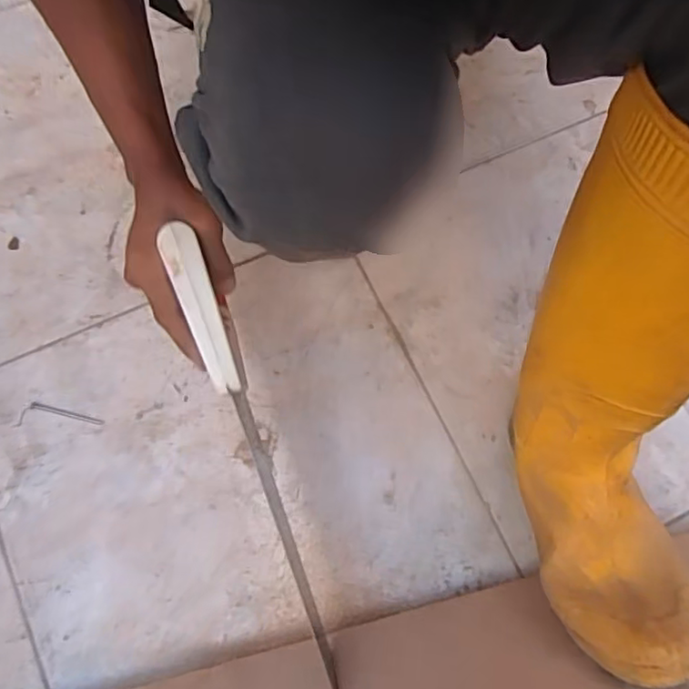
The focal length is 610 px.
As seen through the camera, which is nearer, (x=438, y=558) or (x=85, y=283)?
(x=438, y=558)

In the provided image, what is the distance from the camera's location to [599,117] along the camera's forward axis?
2.185 ft

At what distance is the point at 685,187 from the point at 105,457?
503 mm

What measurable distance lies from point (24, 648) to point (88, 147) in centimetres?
48.1

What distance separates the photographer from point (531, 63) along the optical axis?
0.69 m

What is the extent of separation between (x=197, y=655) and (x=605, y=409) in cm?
38.9

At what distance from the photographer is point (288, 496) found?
55.0 centimetres

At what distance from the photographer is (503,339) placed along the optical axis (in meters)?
0.60

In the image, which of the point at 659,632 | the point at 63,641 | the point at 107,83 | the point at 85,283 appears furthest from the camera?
the point at 85,283

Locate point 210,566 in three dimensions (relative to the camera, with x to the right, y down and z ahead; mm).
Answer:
(-117, 195, 534)

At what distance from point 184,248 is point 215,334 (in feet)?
0.21

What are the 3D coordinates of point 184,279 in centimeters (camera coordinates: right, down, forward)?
(-11.2, -4.5, 42.4)

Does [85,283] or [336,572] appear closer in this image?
[336,572]

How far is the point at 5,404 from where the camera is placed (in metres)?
0.56

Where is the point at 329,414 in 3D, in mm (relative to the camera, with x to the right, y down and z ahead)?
(-15, 67, 578)

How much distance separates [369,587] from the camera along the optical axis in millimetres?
534

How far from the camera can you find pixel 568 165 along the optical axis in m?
0.66

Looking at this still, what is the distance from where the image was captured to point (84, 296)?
0.60 meters

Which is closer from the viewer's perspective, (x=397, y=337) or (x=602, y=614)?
(x=602, y=614)

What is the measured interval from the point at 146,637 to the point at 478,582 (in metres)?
0.29

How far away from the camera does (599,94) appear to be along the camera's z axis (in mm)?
679

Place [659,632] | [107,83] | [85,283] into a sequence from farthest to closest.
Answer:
[85,283] → [107,83] → [659,632]

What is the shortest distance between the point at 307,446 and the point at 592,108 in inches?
19.35
